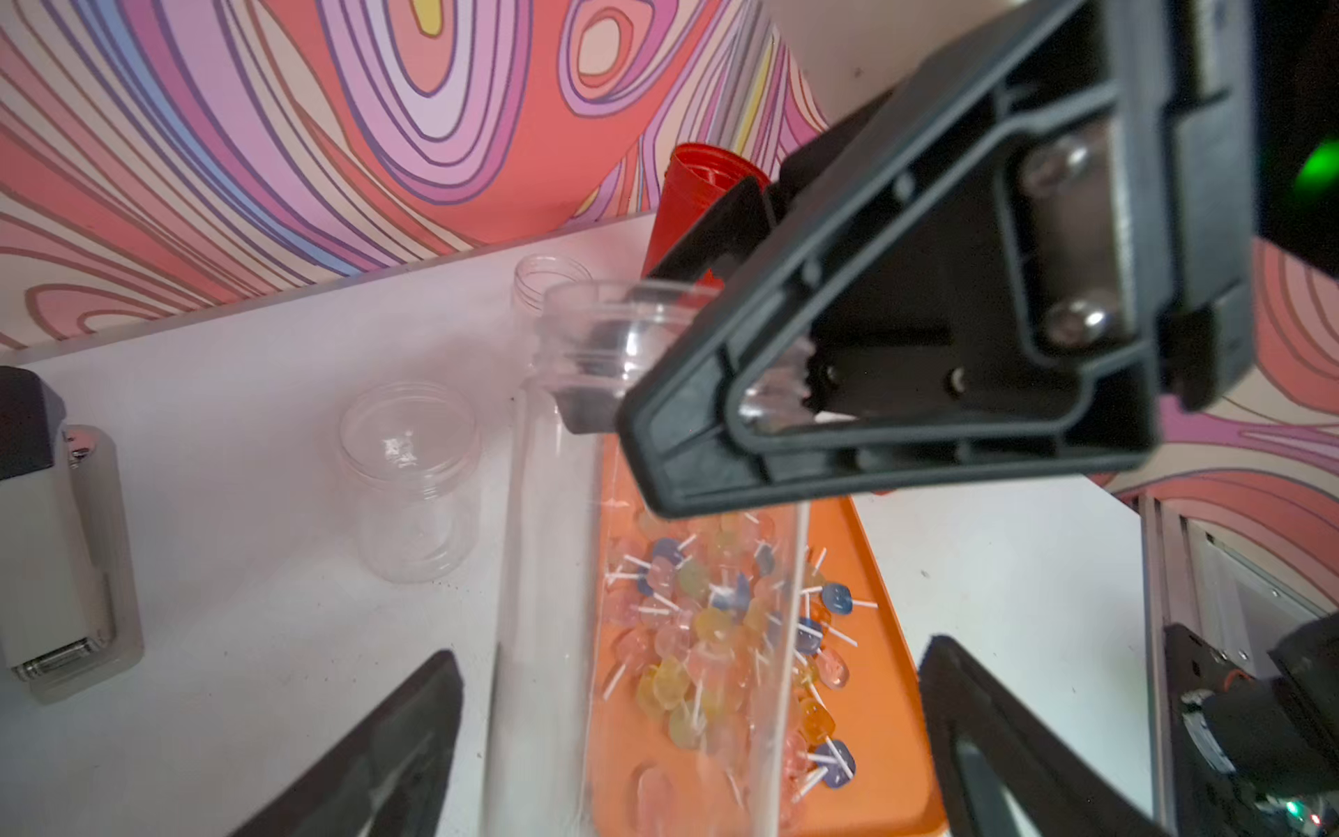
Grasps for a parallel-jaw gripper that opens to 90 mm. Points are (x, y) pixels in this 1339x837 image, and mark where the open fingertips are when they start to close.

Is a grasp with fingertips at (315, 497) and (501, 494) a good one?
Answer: Yes

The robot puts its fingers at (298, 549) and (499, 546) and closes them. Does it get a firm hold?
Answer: No

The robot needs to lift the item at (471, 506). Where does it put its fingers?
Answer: [[321, 476], [498, 449]]

